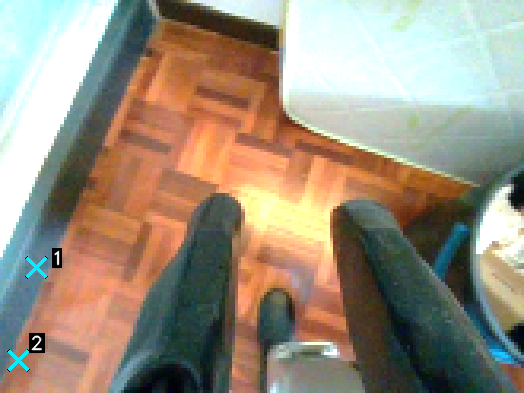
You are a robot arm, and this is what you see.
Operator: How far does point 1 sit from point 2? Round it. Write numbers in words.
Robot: seven inches
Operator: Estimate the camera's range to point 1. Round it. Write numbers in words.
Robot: twenty-four inches
